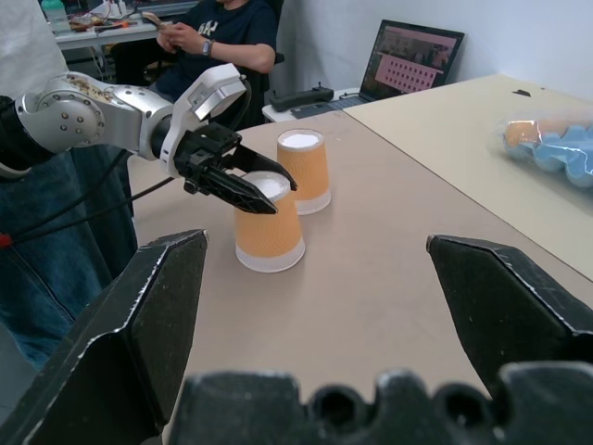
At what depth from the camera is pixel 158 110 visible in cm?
34.4

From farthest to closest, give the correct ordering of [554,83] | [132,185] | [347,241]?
[554,83] > [132,185] > [347,241]

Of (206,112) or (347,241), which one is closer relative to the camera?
(206,112)

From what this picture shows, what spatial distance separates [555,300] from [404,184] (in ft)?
1.448

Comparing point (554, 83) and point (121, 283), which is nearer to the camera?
point (121, 283)

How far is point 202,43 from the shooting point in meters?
1.334

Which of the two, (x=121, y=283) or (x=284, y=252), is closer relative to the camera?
(x=121, y=283)

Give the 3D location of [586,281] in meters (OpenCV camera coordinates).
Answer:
(0.276, 0.056, 0.336)

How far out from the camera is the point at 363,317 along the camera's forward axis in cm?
31.8

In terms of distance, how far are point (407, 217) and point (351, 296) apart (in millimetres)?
143

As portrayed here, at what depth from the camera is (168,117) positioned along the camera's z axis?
353 mm

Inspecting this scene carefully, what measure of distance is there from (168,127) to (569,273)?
0.408 metres

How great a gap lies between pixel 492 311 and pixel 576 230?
417mm

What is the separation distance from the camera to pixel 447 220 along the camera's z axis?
42.1 cm

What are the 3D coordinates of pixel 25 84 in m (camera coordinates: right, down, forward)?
(-0.375, -0.192, 0.511)

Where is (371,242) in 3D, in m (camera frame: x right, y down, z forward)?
(0.087, 0.023, 0.397)

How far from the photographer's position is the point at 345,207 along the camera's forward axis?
45.0 centimetres

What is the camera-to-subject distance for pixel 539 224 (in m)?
0.404

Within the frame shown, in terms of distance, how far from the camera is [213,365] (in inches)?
11.28

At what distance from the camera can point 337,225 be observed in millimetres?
422

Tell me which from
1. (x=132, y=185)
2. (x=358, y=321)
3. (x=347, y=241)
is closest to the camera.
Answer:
(x=358, y=321)

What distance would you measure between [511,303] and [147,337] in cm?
6.7
